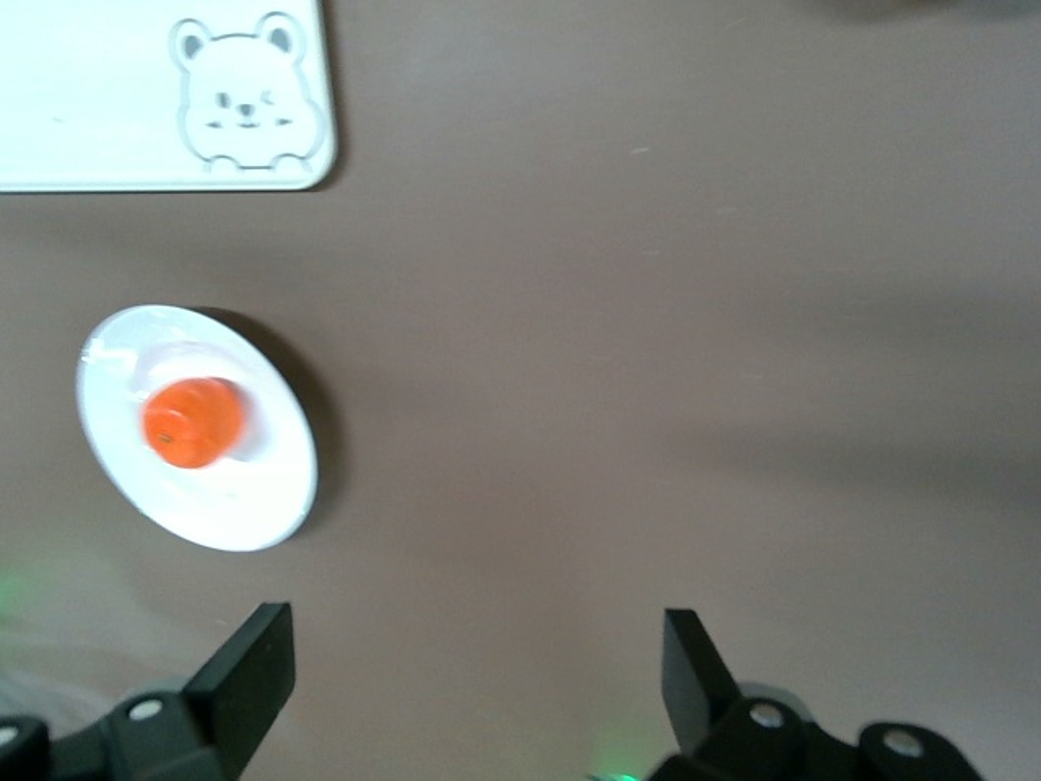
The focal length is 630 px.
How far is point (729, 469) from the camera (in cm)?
45.2
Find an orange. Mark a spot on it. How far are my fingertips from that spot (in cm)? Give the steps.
Where the fingertips would meet: at (483, 622), depth: about 16.4 cm
Orange: at (192, 422), depth: about 48.8 cm
Ahead = object depth - fingertip depth = 48.8 - 16.4 = 32.4 cm
Right of the fingertips: about -24.8 cm
Down from the fingertips: about -3.7 cm
Distance = sqrt(ahead^2 + right^2 + down^2) = sqrt(32.4^2 + (-24.8)^2 + (-3.7)^2) = 41.0 cm
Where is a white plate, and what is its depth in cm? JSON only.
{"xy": [244, 503], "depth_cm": 57.0}
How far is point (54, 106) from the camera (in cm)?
47.8
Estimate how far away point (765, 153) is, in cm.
37.4
